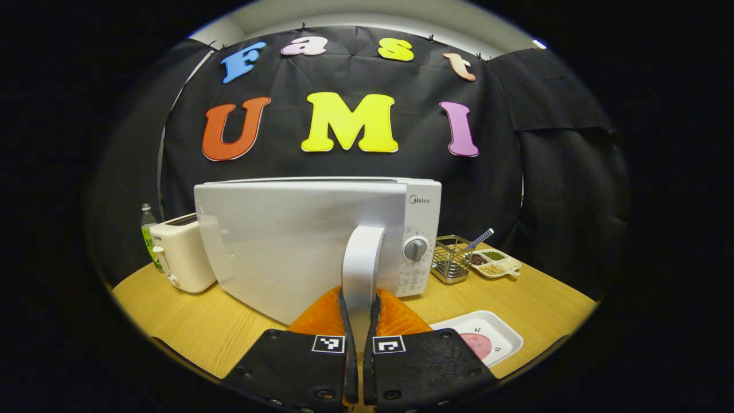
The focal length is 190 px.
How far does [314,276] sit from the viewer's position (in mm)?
136

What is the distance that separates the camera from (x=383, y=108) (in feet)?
1.922

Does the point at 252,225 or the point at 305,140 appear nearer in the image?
the point at 252,225

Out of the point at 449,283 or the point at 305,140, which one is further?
the point at 305,140

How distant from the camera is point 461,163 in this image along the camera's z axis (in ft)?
2.052

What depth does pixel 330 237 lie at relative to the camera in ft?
0.415

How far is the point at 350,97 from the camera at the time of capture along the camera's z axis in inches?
22.19

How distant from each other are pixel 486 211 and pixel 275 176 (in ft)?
2.769

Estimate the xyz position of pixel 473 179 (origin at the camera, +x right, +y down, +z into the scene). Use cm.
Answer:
(44.1, -13.1, 64.0)

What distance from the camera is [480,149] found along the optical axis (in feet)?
2.067

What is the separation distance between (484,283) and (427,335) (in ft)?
1.225

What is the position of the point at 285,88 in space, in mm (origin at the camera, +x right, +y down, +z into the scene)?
(-311, -523, 502)

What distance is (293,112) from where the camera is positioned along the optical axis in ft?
1.729

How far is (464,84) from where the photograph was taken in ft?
1.972

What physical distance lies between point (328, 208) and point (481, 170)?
755mm

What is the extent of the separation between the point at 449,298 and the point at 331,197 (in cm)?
32.7

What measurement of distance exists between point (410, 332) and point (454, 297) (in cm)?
29.2

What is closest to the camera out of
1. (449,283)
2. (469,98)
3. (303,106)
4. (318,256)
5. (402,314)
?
(402,314)

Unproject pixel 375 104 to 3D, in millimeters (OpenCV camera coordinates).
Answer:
(35, -445, 580)

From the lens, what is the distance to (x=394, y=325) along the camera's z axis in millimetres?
81

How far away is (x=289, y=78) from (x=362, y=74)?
0.990 feet

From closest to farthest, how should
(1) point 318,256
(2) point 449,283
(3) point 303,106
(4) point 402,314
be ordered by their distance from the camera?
1. (4) point 402,314
2. (1) point 318,256
3. (2) point 449,283
4. (3) point 303,106

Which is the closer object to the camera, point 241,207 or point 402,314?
point 402,314
